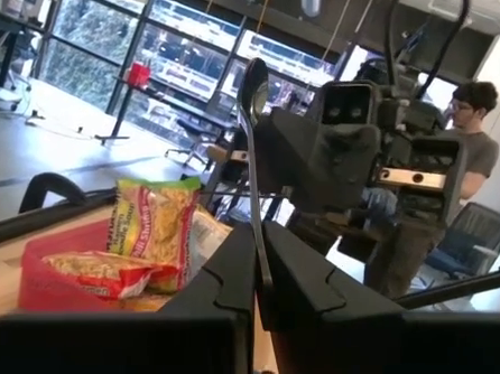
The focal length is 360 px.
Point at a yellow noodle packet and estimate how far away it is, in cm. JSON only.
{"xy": [154, 207], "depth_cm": 43.9}
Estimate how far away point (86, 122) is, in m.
4.494
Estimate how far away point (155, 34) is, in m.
4.500
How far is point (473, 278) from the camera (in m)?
0.597
